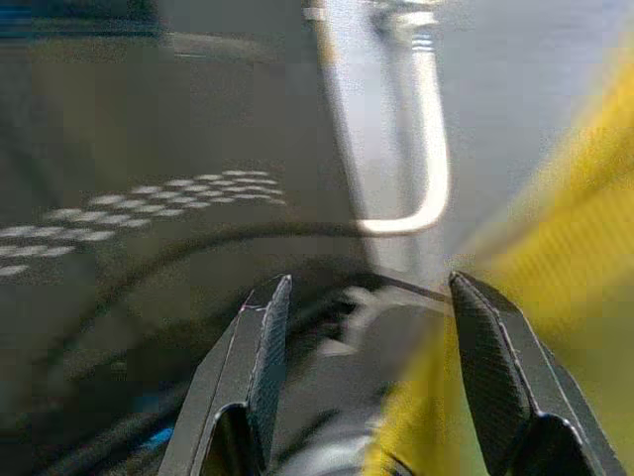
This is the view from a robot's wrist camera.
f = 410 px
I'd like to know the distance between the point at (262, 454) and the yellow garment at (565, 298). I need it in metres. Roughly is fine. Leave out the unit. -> 0.08
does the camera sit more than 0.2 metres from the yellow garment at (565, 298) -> No.
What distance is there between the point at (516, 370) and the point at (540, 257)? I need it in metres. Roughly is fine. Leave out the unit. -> 0.03
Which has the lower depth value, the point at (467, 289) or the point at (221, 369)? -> point at (221, 369)
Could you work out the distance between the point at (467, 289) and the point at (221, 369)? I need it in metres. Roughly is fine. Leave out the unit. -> 0.06
